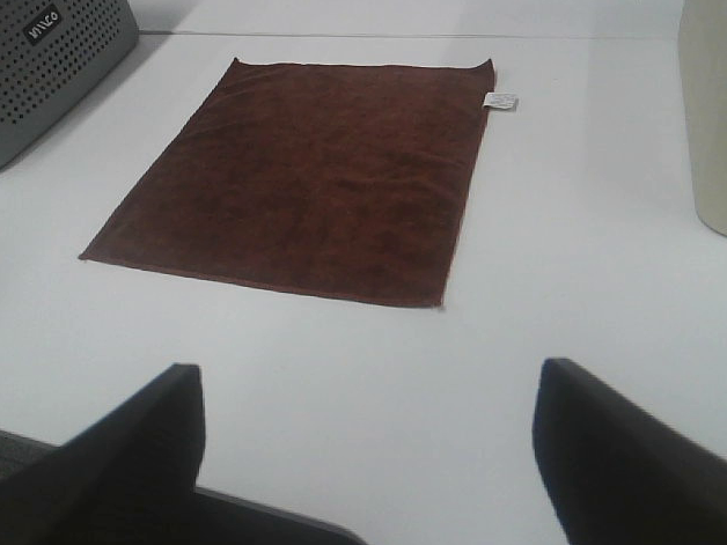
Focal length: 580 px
Q1. Camera distance of the surface at (x=384, y=24) in centimetres? Tell me briefly.
A1. 76.5 cm or so.

Q2. Compute the norm of the vector from the surface at (x=524, y=100) to the surface at (x=477, y=83). I need it in centimetres. Tell me briefly.
A2. Roughly 6.0 cm in a straight line.

Q3. Tell me by how much the surface at (x=575, y=96) is farther from the camera than the surface at (x=526, y=435). I need it in centimetres. Answer in a sentence.
A3. That's about 22.9 cm.

Q4. distance from the surface at (x=354, y=424) to the surface at (x=384, y=24) in centimetres? Tell me briefly.
A4. Around 57.0 cm, point to point.

Q5. Find the distance between the surface at (x=477, y=83) and the camera. I need it in centimetres. Tell me briefly.
A5. Estimated at 64.0 cm.

